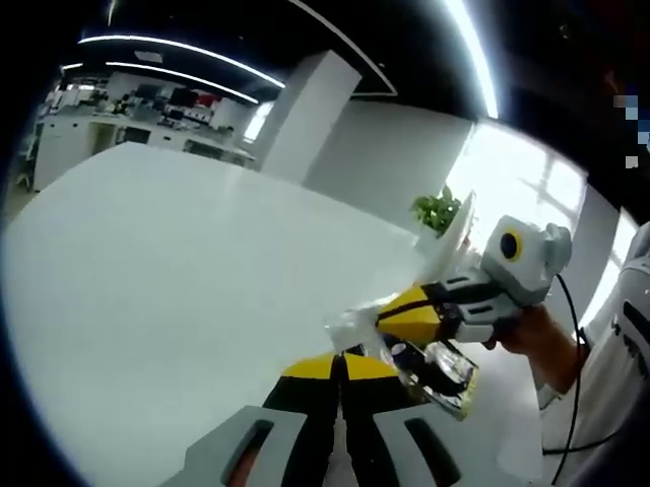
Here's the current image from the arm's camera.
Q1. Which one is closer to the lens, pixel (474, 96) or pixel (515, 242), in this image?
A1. pixel (515, 242)

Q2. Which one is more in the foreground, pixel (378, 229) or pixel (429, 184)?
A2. pixel (378, 229)

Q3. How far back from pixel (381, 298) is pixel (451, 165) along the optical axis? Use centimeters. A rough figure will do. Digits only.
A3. 191

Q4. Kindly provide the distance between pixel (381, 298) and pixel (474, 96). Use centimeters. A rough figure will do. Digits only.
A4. 286

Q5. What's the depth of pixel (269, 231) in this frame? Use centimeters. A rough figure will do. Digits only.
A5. 29

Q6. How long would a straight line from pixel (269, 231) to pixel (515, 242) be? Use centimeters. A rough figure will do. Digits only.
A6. 29

